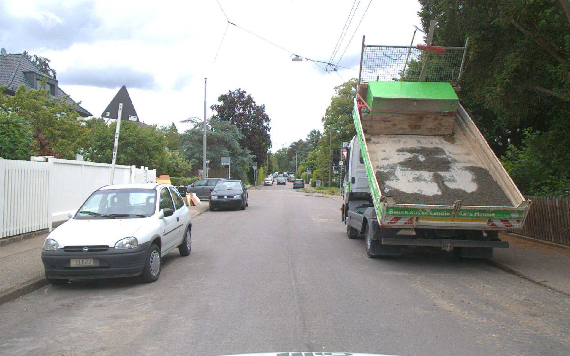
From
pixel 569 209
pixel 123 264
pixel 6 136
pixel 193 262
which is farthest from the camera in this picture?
pixel 6 136

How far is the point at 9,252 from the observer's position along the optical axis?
9.12 m

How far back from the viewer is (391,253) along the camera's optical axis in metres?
8.93

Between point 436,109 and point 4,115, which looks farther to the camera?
point 4,115

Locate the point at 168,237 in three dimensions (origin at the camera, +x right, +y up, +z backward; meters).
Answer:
(-1.99, -0.98, -7.90)

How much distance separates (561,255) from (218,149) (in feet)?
208

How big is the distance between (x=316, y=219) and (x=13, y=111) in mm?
15910

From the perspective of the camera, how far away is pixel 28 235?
10.6m

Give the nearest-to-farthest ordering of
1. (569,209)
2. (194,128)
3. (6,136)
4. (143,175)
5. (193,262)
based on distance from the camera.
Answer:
1. (193,262)
2. (569,209)
3. (143,175)
4. (6,136)
5. (194,128)

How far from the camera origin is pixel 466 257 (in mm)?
9332

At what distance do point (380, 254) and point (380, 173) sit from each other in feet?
4.92

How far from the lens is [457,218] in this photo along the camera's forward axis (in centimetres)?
797

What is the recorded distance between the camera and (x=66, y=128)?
22.4 metres

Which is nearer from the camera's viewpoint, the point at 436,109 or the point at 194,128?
the point at 436,109

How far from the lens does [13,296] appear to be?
20.5 ft

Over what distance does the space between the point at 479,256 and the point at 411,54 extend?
14.4 ft

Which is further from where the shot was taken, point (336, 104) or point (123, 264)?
point (336, 104)

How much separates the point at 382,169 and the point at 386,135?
139cm

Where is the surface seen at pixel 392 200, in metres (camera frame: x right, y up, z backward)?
(1.65, -0.39, -7.76)

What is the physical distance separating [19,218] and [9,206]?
49cm

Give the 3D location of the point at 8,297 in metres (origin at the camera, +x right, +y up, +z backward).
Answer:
(-3.61, -1.49, -6.15)

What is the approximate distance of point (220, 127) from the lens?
71.9 m

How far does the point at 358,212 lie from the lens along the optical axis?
11.0 m
